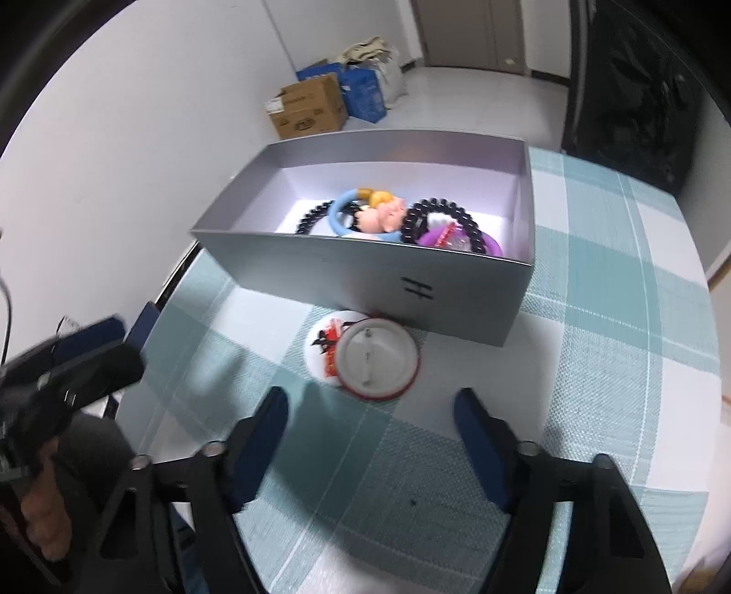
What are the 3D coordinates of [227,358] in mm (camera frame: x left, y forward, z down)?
(94, 164, 27)

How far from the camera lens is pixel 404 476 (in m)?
0.11

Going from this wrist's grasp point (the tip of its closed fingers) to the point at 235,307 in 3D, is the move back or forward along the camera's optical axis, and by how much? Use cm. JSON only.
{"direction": "forward", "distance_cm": 5.4}

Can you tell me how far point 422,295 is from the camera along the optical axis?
0.12m

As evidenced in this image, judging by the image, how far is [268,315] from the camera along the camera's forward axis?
0.565 feet

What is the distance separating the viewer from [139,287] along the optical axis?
2.403 ft

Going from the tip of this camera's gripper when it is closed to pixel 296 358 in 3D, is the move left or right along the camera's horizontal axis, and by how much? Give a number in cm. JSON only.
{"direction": "left", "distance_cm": 4.4}

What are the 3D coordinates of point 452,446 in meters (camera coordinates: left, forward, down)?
(-0.036, 0.113, 0.058)

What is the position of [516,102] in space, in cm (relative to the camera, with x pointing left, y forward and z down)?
(-79.4, 106.9, -119.0)

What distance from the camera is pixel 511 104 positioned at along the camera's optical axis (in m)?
1.05

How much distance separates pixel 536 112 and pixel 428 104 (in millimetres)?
585

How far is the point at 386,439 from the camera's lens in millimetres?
121

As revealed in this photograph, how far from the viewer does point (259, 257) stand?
136 millimetres

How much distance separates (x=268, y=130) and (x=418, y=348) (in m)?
1.22

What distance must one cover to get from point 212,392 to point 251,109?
1.16 meters

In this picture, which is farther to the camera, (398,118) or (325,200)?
(398,118)

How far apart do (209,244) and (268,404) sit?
0.11m

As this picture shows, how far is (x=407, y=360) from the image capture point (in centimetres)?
13.4

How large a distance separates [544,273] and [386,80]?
1.46 m

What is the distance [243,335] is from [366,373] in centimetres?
9.1

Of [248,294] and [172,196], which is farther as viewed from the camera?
[172,196]

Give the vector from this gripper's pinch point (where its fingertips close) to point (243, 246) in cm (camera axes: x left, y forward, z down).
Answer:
(6.8, 0.2, -7.3)

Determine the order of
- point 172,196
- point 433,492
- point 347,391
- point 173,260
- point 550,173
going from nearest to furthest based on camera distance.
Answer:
point 433,492, point 347,391, point 550,173, point 172,196, point 173,260

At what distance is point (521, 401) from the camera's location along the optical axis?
11.4 cm

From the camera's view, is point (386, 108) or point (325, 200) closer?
point (325, 200)

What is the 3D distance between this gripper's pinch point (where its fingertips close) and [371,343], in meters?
0.03

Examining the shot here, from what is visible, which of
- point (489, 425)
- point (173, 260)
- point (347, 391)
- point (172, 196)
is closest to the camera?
point (489, 425)
